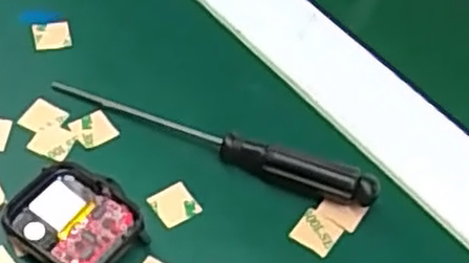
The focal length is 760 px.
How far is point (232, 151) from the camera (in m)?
0.28
